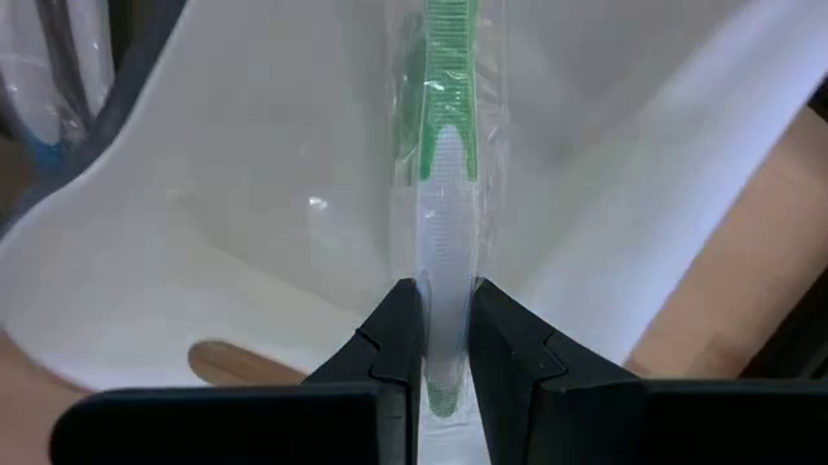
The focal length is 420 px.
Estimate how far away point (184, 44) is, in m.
0.139
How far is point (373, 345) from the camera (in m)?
0.069
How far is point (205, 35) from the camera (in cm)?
14.0
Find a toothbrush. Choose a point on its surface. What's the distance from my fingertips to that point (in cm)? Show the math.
Where the fingertips would meet: pixel (452, 300), depth ≈ 10.9 cm
Toothbrush: pixel (446, 182), depth ≈ 10.1 cm
Forward = object depth − fingertip depth = 10.1 − 10.9 = -0.8 cm
Right of the fingertips ≈ -0.2 cm
Down from the fingertips ≈ -2.9 cm
Distance = √(forward² + right² + down²) = √((-0.8)² + (-0.2)² + (-2.9)²) = 3.0 cm
